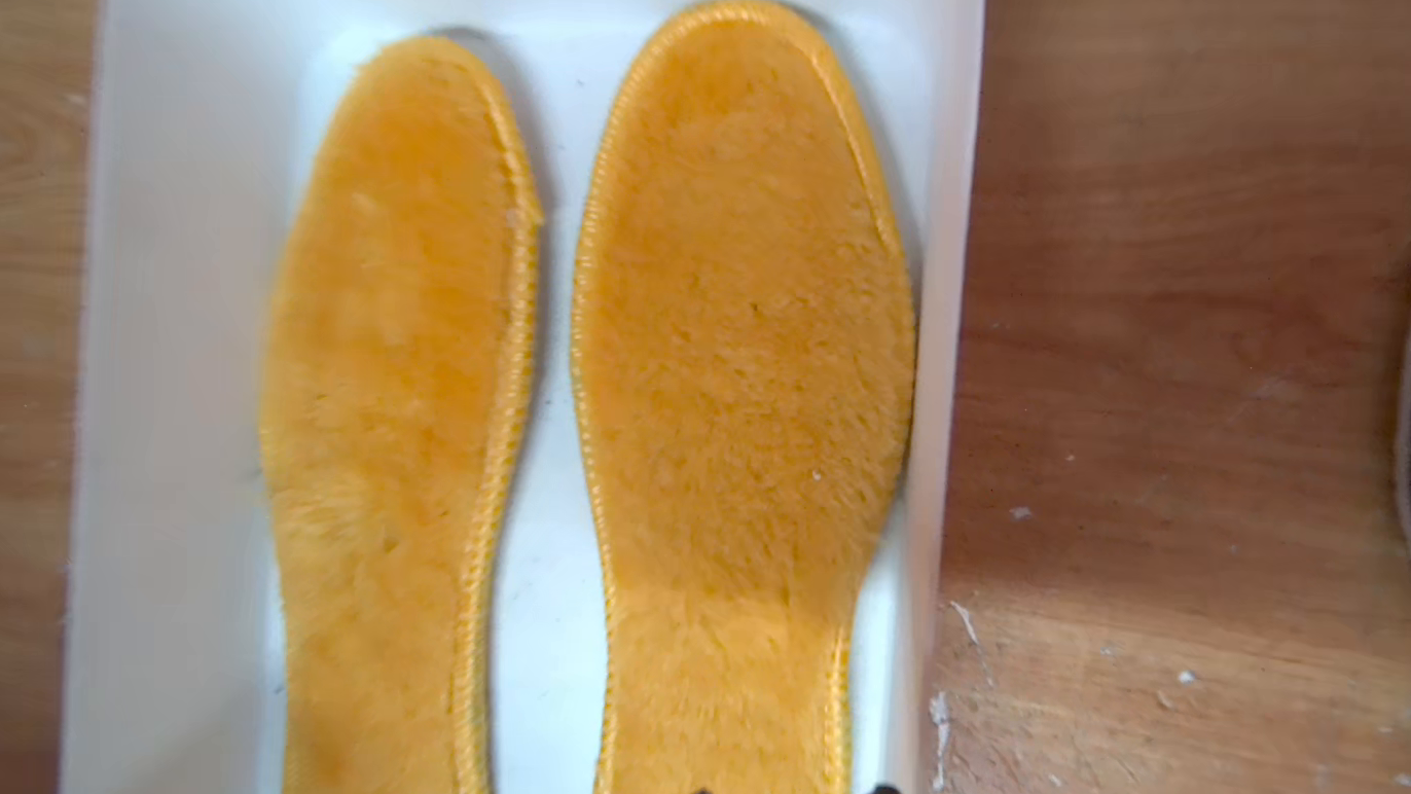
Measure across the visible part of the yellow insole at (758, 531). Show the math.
Real size ≈ 6.6 cm
Opposite edges: (595, 531), (881, 531)
Size in the image = 881 - 595 = 286 px
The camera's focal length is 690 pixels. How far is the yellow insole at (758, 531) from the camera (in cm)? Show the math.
Depth = focal length × real size / size in the image = 690 × 6.6 / 286 = 15.9 cm
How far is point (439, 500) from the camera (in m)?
0.168
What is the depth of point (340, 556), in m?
0.174
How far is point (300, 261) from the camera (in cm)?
17.6
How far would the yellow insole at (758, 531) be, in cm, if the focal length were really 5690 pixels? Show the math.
Depth = focal length × real size / size in the image = 5690 × 6.6 / 286 = 131.3 cm
